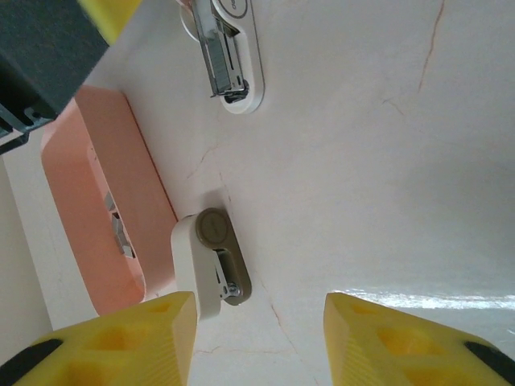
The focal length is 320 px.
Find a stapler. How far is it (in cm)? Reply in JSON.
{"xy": [210, 267], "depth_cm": 19.0}
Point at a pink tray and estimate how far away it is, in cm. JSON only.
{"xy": [76, 141], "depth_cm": 31.7}
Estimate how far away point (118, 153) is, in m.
0.232
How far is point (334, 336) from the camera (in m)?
0.082
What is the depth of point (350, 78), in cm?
13.4
